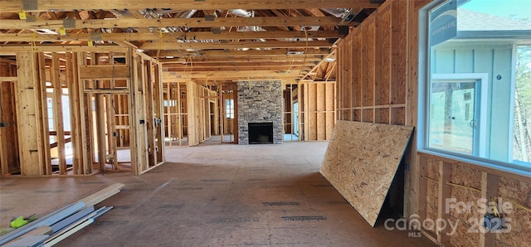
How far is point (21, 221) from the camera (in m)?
2.744
